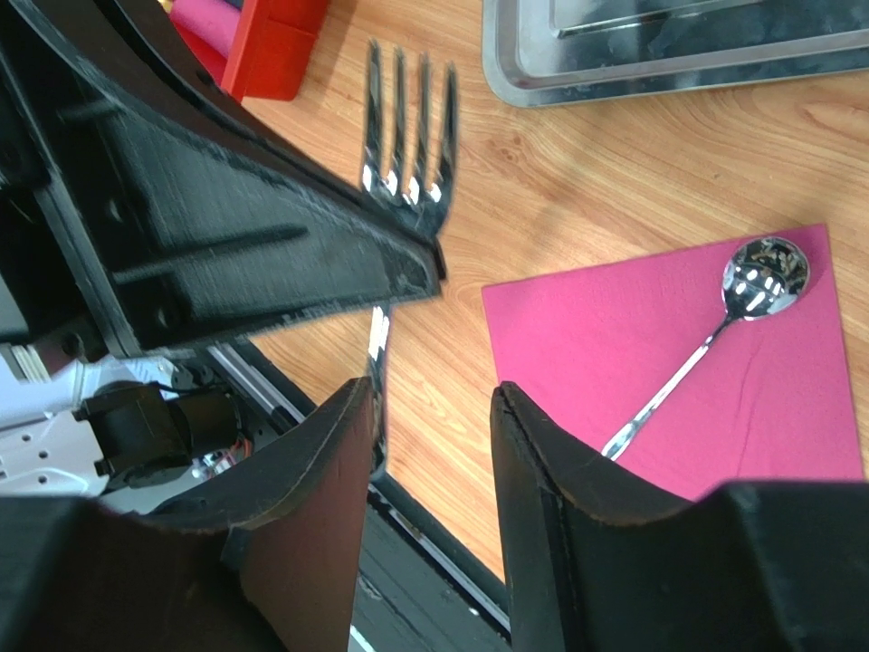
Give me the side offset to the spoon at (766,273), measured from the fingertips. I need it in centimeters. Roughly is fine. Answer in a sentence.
Compared with the fingertips, the spoon at (766,273) sits off to the side by 16 centimeters to the right.
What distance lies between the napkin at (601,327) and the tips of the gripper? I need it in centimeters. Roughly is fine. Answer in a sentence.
From the end effector fingertips to the napkin at (601,327) it is 23 centimeters.
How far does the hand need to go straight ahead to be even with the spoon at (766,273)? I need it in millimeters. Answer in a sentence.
Measured along the approach axis, the fingertips are short of the spoon at (766,273) by 119 millimeters.
